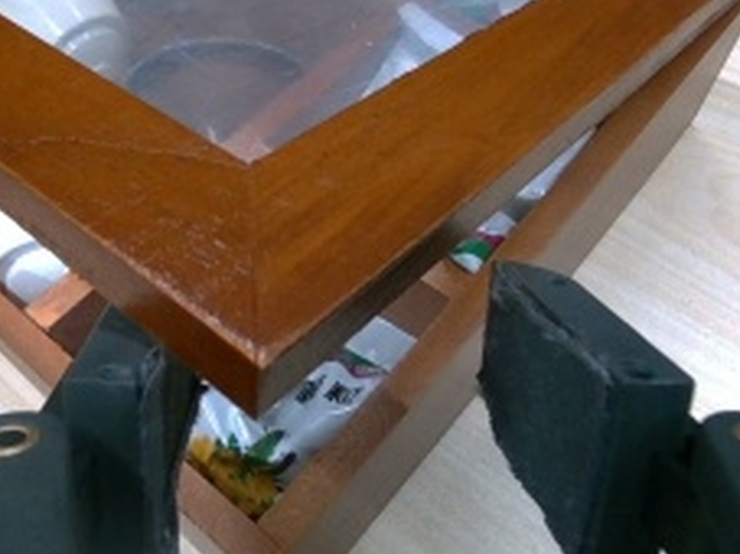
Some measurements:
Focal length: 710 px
Figure out whether the point at (441, 327) or the point at (435, 200) is nearer the camera.
point at (435, 200)
Figure out whether the point at (63, 233) or the point at (552, 255) is nearer the camera.
point at (63, 233)
Figure out whether the point at (640, 369) or the point at (454, 386) is nearer the camera.
point at (640, 369)
Report the depth value at the point at (360, 467). Give it in m. Leave out the unit.
0.119
Let me check the distance from the point at (454, 386) to the point at (441, 327). Give it in m. Leave out the unit.
0.021
Compute the norm of the vector from the point at (435, 200) to the point at (552, 255). Give it in m. Leave out the unit.
0.078
how far away is the point at (63, 233) from the point at (640, 369)
Give it in m. Leave out the unit.
0.064
